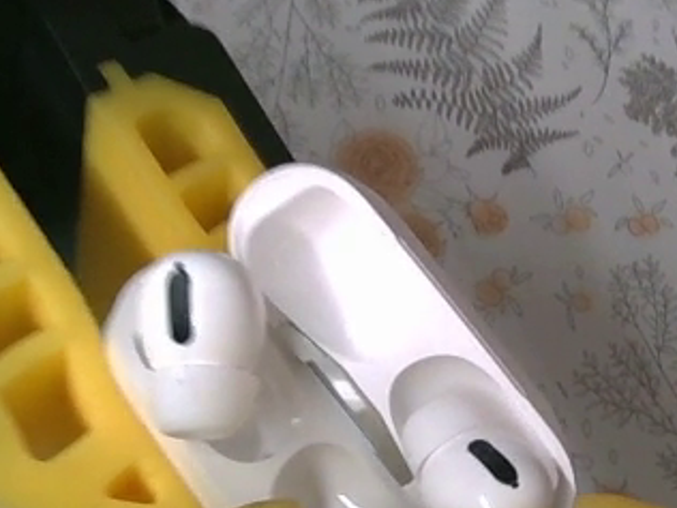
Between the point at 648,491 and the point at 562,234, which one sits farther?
the point at 562,234

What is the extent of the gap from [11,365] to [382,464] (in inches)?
1.89

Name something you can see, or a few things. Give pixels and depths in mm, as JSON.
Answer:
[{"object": "lid", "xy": [360, 294], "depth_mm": 110}]

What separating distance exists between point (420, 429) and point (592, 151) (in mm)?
332

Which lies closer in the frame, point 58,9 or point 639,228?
point 58,9

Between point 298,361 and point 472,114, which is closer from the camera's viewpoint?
point 298,361

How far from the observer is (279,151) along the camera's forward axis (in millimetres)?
137

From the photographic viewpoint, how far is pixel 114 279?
138 millimetres

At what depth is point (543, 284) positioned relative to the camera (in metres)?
0.376

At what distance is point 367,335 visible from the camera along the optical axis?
4.34 inches

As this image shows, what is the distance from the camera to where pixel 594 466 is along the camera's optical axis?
0.343 meters

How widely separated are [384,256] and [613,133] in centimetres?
34.0

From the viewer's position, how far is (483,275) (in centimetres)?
37.6

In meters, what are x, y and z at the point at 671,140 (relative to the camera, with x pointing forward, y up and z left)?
(0.416, 0.059, -0.173)

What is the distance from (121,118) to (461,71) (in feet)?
1.050

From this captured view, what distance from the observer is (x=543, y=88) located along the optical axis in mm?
422

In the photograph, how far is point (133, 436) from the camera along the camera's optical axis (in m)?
0.110

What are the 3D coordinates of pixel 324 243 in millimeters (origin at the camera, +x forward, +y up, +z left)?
(111, 1, 2)
